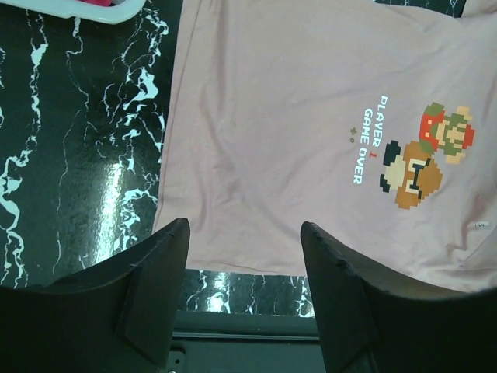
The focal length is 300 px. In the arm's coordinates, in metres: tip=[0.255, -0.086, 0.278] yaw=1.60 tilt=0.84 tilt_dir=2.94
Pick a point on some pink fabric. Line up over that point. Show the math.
Pink fabric: pixel (342, 116)
Going straight down, the gripper lands at: (198, 192)
Error right in the picture ≈ 0.212 m
Error up in the picture ≈ 0.112 m
Picture right, in the arm's axes = (cos(yaw), sin(yaw)) = (cos(1.60), sin(1.60)) = (-0.029, 1.000)
Picture up, in the arm's axes = (-sin(yaw), cos(yaw)) = (-1.000, -0.029)
Move = error right · picture right + error up · picture up = 0.212 · (-0.029, 1.000) + 0.112 · (-1.000, -0.029) = (-0.118, 0.209) m
Goal = tip + move = (0.255, -0.086) + (-0.118, 0.209) = (0.137, 0.123) m
Distance to move = √((-0.118)² + 0.209²) = 0.240 m
Already lined up (within 0.02 m)? 0.240 ≥ 0.02, so no
